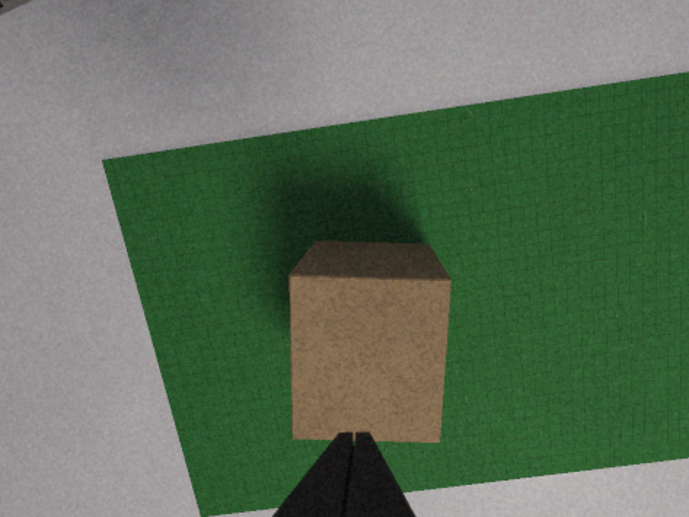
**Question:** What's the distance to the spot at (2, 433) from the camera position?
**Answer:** about 13.9in

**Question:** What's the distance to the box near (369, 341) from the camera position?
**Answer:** about 8.4in

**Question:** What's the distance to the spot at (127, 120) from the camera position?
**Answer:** about 11.5in

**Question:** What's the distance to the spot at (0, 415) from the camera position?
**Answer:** about 13.8in

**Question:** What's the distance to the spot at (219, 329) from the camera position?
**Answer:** about 12.5in

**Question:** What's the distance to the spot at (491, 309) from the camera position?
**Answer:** about 11.8in

